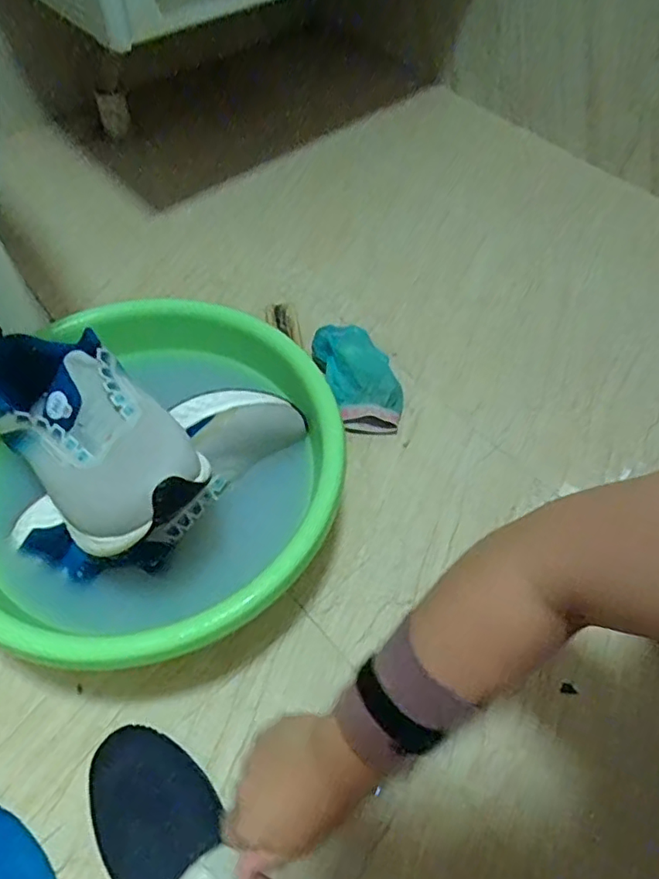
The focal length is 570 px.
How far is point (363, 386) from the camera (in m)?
0.688
